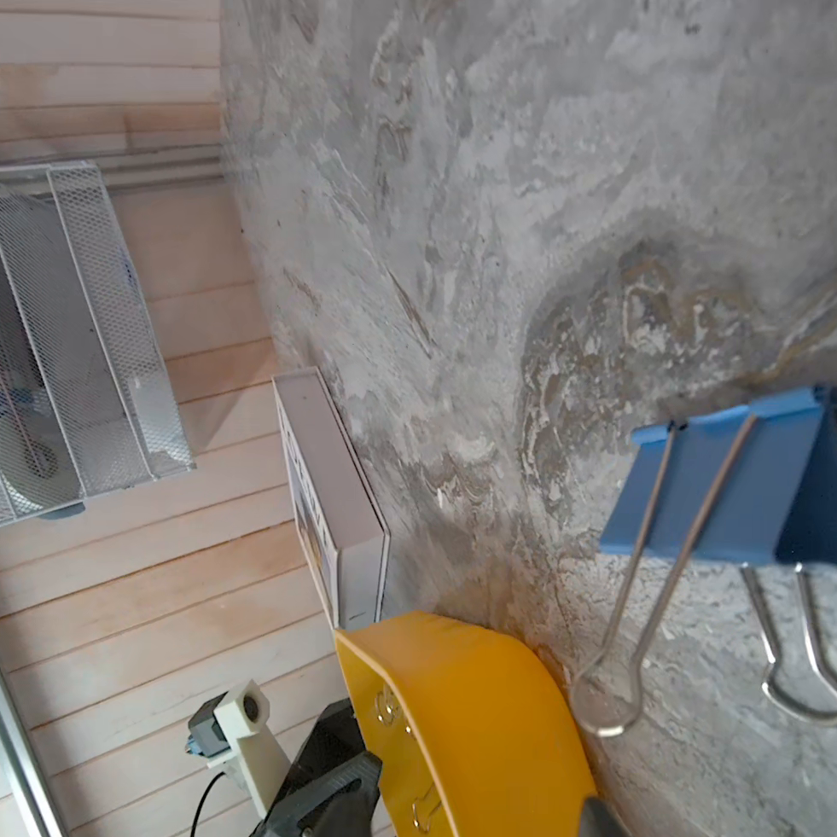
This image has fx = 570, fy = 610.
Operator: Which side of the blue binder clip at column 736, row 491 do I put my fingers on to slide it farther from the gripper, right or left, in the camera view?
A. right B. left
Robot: B.
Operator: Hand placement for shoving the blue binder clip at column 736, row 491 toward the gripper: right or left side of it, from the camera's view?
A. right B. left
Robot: A.
